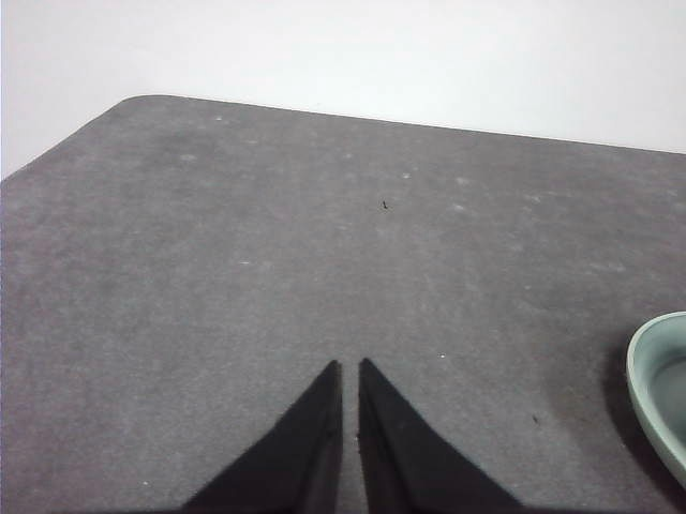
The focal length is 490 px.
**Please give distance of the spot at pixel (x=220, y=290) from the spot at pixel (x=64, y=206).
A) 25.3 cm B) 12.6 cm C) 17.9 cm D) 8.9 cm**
C

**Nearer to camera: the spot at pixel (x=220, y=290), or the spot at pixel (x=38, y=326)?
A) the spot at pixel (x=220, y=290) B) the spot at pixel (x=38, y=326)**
B

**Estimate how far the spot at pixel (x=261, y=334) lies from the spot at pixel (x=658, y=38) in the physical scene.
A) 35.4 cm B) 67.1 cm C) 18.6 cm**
B

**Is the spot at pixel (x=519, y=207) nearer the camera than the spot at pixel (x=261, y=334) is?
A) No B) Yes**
A

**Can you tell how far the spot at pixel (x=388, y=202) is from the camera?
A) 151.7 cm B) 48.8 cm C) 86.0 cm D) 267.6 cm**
B

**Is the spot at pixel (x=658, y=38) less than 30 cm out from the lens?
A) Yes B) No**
B

